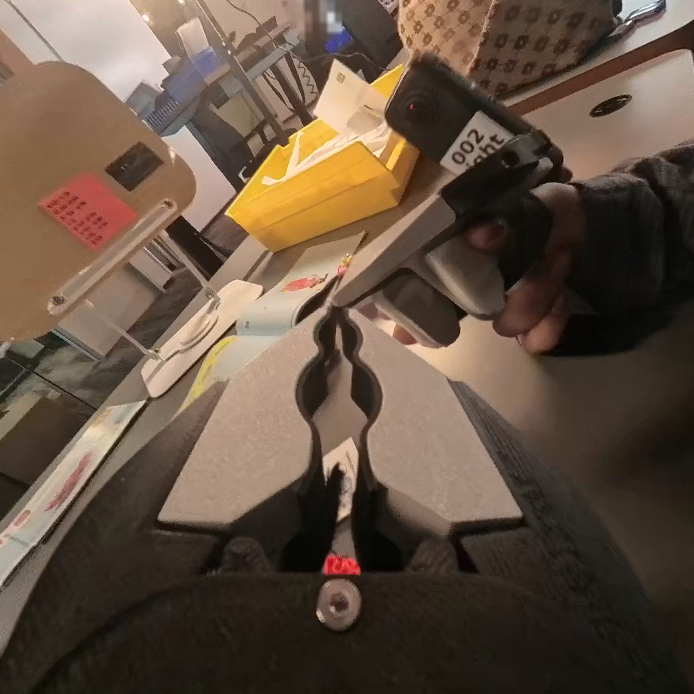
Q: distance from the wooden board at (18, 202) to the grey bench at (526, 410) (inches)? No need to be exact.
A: ~23 in
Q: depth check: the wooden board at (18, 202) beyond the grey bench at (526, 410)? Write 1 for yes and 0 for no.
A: 1
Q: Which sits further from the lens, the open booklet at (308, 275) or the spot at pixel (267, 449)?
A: I'd go with the open booklet at (308, 275).
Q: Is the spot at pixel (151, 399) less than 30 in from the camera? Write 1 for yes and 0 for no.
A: 1
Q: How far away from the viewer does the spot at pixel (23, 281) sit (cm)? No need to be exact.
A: The camera is 45 cm from the spot at pixel (23, 281).
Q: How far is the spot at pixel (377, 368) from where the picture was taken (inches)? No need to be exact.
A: 4 in, roughly.
